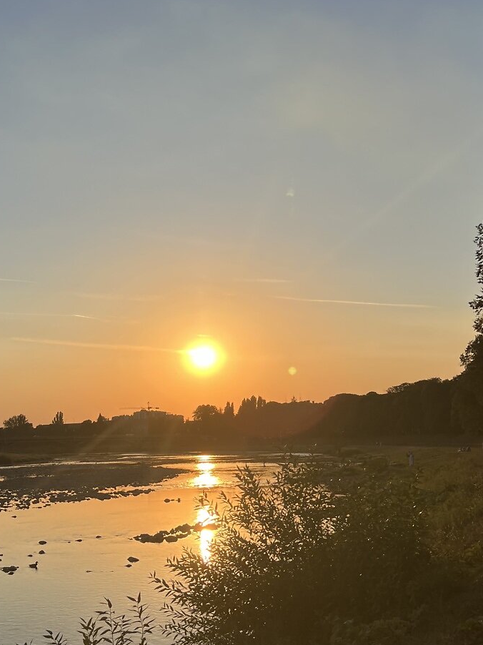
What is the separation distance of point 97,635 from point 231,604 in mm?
4600

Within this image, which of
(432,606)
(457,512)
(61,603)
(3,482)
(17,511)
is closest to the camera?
(432,606)

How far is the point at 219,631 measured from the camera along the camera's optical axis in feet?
45.6

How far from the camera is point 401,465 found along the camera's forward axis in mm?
64399

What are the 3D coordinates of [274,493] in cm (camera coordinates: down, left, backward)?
(372, -71, -1659)

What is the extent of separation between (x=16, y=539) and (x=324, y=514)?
23.5 m

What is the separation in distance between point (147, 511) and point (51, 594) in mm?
25808

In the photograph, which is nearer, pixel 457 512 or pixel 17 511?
pixel 457 512

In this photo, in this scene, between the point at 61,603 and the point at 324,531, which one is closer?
the point at 324,531

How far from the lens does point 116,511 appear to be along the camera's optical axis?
47593mm

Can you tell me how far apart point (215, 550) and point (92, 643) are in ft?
16.7

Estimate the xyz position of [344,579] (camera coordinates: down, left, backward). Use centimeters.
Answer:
(500, -200, -1482)

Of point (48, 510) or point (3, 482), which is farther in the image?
point (3, 482)

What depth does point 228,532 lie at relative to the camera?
606 inches

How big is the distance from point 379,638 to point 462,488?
2198 cm

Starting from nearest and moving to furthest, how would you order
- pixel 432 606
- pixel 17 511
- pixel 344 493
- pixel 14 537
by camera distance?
pixel 432 606, pixel 344 493, pixel 14 537, pixel 17 511

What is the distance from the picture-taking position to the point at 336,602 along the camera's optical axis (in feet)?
47.9

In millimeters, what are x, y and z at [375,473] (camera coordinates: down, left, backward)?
(3886, -3454, -19735)

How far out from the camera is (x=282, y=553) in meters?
15.0

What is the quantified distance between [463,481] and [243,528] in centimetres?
2290

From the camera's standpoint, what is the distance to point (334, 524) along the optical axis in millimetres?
15663

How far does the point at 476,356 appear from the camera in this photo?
7845 centimetres

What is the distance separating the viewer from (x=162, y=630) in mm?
16775
